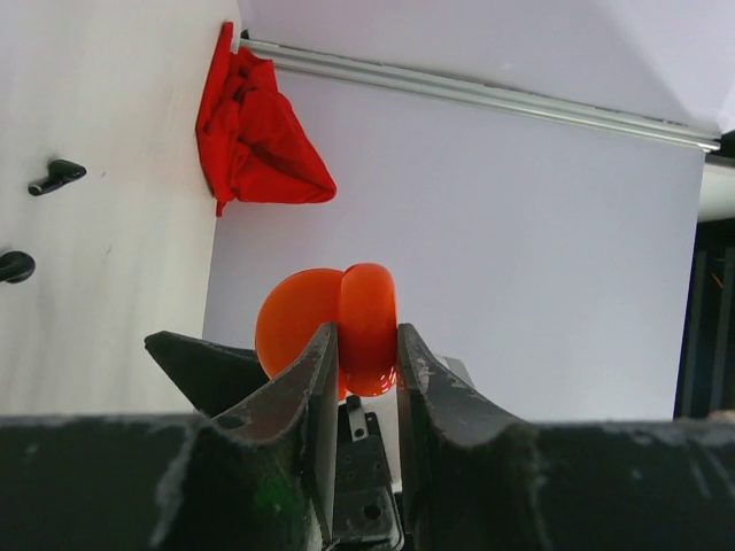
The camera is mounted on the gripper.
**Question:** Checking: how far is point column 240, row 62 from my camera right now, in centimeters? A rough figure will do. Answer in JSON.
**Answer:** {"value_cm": 63}

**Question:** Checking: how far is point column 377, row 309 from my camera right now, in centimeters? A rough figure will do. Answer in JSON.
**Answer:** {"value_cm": 14}

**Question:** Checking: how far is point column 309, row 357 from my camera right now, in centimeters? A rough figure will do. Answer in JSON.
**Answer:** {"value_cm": 11}

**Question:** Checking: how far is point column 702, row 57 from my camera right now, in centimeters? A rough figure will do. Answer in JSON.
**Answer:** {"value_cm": 68}

